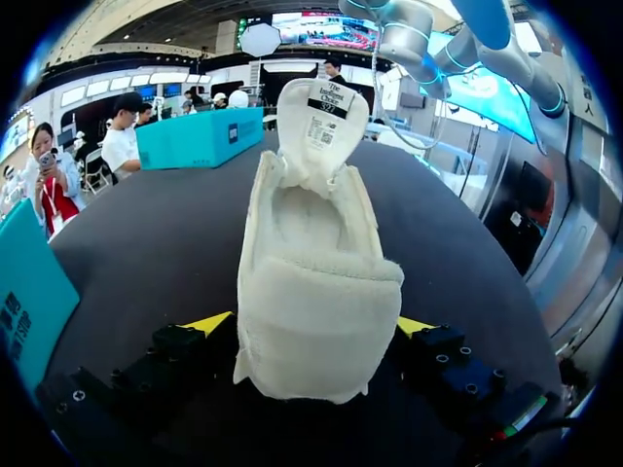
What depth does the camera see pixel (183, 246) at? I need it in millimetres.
219 mm.
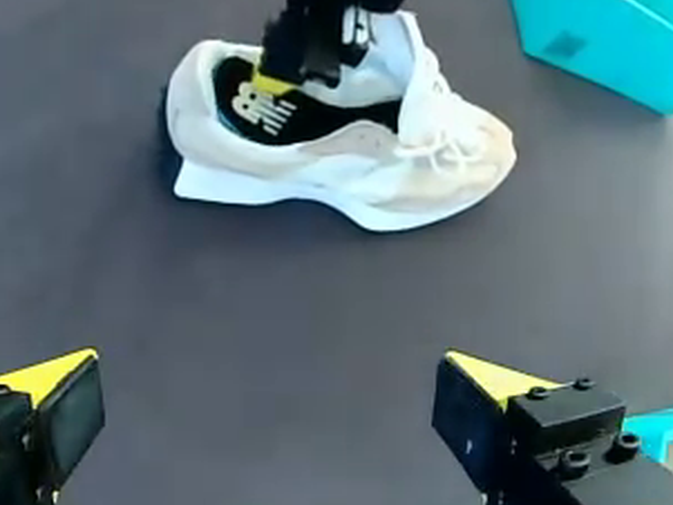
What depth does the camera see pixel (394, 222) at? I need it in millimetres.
370 mm.
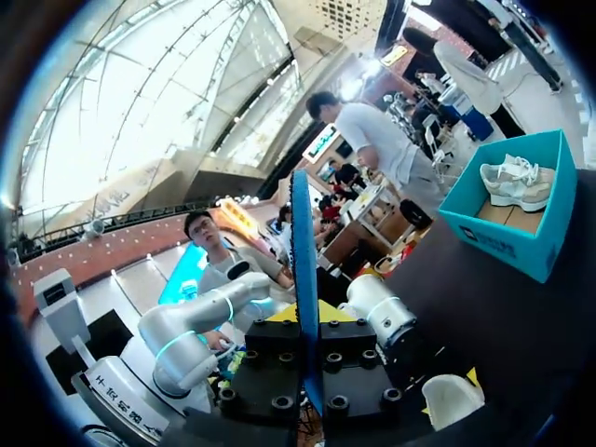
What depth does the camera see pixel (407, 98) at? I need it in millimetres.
3853 mm.
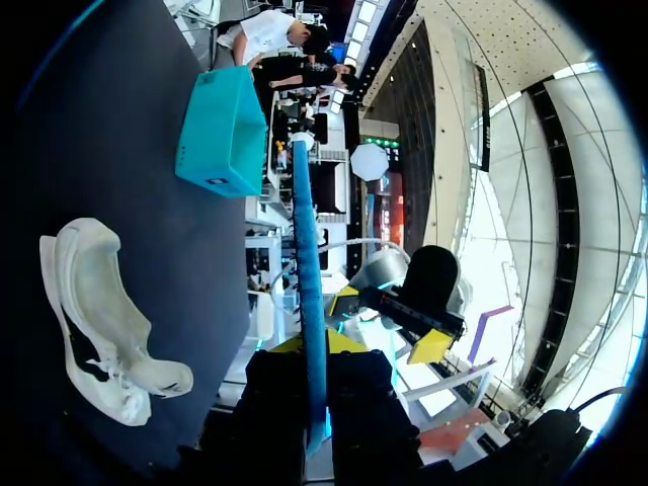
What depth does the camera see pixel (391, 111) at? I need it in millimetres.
6543 mm.
